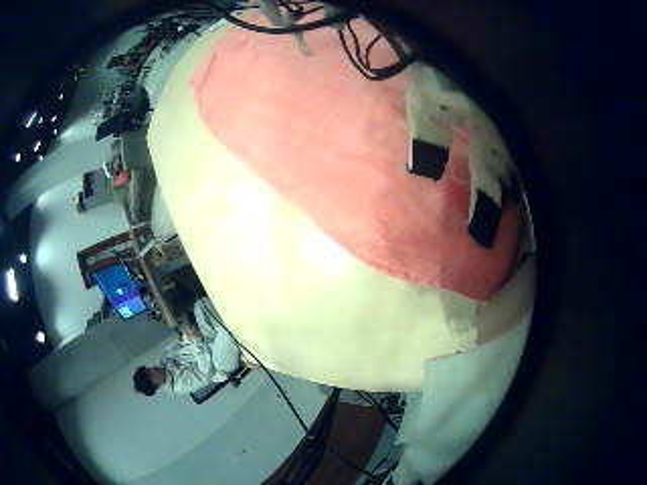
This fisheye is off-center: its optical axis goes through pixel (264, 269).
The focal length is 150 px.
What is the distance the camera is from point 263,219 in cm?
16.6

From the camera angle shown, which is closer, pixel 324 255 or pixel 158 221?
pixel 324 255

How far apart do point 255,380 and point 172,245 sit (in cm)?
251.0

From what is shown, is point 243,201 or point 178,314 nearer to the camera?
point 243,201

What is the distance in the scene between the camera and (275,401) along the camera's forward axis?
1.30 m

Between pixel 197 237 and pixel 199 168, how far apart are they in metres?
0.13

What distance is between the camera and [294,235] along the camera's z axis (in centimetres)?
15.0

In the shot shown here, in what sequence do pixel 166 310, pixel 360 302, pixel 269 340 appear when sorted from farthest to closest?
pixel 166 310, pixel 269 340, pixel 360 302

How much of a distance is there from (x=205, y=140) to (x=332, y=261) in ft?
0.77

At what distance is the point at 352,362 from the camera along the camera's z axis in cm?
16.4

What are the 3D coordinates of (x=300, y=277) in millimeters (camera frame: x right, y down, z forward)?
(40, 10, 167)

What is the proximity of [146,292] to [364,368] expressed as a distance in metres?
2.26

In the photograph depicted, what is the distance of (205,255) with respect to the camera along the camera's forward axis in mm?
289

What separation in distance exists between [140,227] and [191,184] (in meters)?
4.57

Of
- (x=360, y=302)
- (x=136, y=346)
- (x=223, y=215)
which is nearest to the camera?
(x=360, y=302)

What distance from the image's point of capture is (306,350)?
0.699 feet

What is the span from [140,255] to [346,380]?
1174mm

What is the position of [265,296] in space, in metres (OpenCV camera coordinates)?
(0.002, 0.040, 0.218)

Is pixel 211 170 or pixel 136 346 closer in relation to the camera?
pixel 211 170

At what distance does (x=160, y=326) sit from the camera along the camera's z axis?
77.28 inches

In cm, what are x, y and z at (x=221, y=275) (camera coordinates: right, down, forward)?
(-8.1, 1.3, 27.8)

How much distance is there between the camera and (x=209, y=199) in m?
0.21

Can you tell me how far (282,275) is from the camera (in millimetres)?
183
